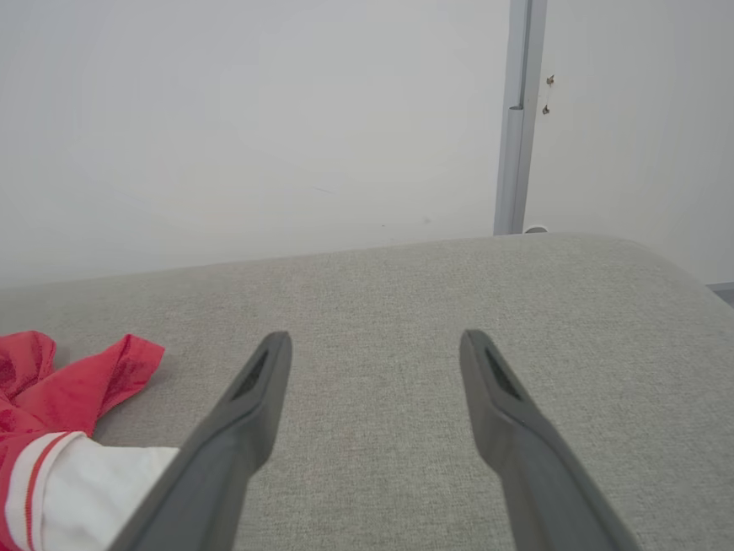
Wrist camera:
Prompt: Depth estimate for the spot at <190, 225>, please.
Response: Approx. 23.0 in.

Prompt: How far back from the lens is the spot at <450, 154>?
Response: Approx. 22.7 in.

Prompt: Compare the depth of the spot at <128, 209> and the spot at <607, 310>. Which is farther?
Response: The spot at <128, 209>.

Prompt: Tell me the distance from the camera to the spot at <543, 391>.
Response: Approx. 10.3 in.

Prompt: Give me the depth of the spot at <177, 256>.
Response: Approx. 23.8 in.

